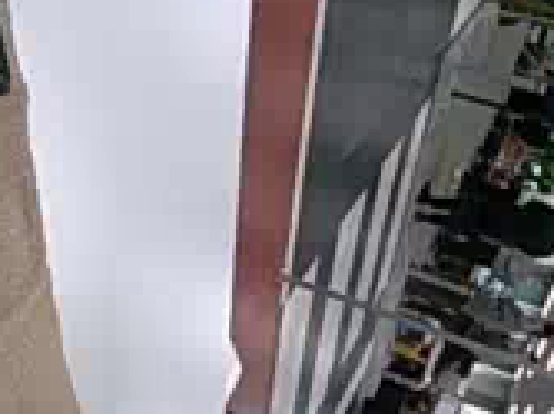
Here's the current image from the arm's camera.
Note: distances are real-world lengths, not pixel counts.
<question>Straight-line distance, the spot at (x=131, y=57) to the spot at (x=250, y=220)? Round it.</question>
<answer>296 cm</answer>
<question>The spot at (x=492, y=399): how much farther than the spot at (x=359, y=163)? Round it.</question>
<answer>418 cm</answer>
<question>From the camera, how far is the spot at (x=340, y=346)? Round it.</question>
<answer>599 cm</answer>
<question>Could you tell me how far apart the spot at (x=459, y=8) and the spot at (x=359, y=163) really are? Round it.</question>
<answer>237 cm</answer>
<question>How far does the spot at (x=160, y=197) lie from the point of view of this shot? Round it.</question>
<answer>51 cm</answer>
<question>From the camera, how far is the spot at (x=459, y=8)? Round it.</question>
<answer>611 cm</answer>
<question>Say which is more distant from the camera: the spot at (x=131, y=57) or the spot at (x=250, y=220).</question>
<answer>The spot at (x=250, y=220)</answer>
